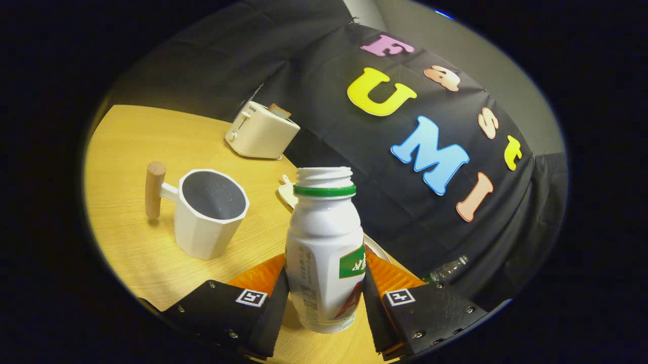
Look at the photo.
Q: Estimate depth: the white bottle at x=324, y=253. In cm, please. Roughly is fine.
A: 8cm
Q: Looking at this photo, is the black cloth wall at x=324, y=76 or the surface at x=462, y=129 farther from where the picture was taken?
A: The black cloth wall at x=324, y=76
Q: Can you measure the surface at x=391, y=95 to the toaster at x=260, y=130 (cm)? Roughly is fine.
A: 66cm
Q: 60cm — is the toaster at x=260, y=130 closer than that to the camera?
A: Yes
